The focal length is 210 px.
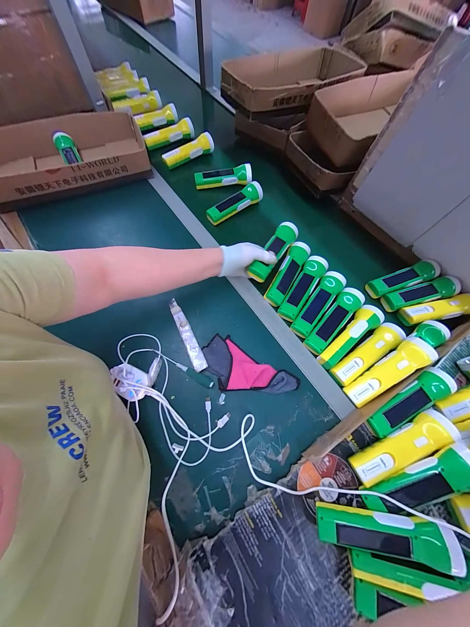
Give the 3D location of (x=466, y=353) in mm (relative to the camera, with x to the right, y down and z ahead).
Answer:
(501, 87, 452)

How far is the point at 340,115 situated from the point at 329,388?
90.2 cm

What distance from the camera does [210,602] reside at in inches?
11.58

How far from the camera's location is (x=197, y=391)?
1.351ft

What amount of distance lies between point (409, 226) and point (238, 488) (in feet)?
2.303

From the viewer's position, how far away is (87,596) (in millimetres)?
146

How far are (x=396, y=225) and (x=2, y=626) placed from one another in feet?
2.676

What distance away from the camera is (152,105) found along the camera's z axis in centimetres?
75.7

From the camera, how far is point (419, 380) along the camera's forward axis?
38.6 centimetres

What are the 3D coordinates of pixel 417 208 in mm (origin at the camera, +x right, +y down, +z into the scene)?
(445, -257, 510)

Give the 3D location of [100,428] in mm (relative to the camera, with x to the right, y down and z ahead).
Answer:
(-166, 141, 259)

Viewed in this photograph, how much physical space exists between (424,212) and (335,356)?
425 millimetres

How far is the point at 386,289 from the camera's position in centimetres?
49.3

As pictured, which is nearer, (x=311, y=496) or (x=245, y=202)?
(x=311, y=496)

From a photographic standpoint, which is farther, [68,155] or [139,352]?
[68,155]

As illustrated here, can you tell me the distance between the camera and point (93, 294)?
313 mm

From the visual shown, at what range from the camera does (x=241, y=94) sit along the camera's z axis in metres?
0.602

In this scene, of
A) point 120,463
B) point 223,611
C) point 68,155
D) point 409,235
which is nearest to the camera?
point 120,463

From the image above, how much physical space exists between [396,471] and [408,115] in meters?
0.696

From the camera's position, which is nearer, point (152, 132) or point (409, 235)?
point (409, 235)

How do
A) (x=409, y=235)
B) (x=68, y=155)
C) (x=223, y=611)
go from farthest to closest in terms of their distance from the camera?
1. (x=68, y=155)
2. (x=409, y=235)
3. (x=223, y=611)

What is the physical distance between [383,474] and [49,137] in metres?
1.139

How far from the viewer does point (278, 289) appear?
1.559ft
